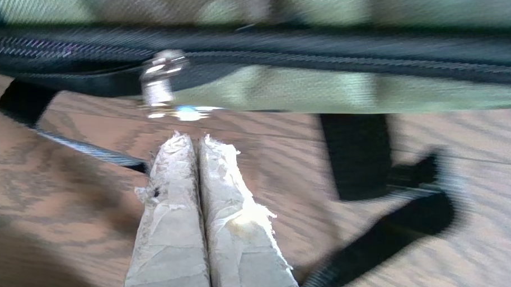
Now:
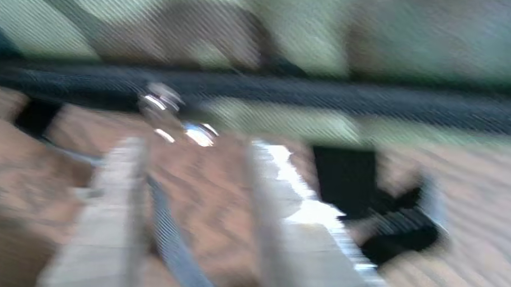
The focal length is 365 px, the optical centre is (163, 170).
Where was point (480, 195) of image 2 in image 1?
[478, 171]
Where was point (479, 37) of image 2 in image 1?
out of view
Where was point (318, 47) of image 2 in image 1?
out of view
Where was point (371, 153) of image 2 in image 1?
[387, 118]
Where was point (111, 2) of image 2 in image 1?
out of view
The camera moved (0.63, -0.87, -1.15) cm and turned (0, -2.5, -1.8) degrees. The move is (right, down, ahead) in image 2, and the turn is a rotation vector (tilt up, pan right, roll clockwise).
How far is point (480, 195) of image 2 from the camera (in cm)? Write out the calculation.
Match in image 1: (478, 171)
Lens distortion: small
Without the rotation = (478, 171) rotated by (0, 2.5, 1.8) degrees = (507, 182)
Parallax in x = 507 - 480 = 27 px
Pixels from centre = 507 - 163 = 344 px
Depth = (focal length × move right - pixels from centre × move ahead) / parallax = (365 × 0.63 - 344 × (-1.15)) / 27 = (229.95 - (-395.6)) / 27 = 625.55 / 27 = 23.2 cm
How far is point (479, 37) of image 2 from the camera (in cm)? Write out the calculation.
Match in image 1: out of view, so can't triangulate
Depth ≈ 8.6 cm
